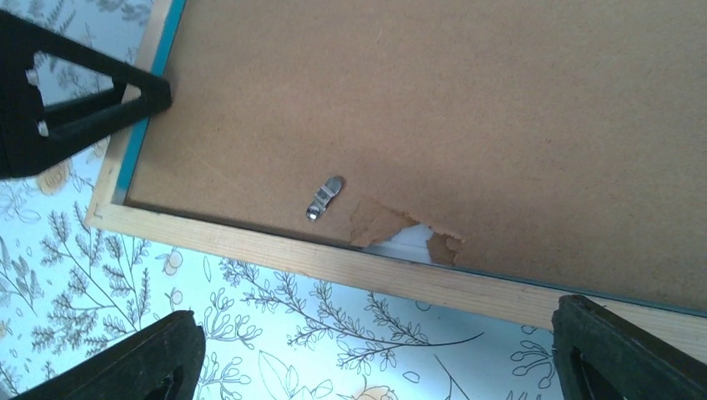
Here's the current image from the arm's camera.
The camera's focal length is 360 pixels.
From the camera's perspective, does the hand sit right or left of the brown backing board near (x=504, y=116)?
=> Left
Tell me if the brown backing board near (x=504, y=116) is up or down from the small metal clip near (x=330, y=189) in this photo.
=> Up
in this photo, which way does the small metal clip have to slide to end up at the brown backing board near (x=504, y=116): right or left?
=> Right
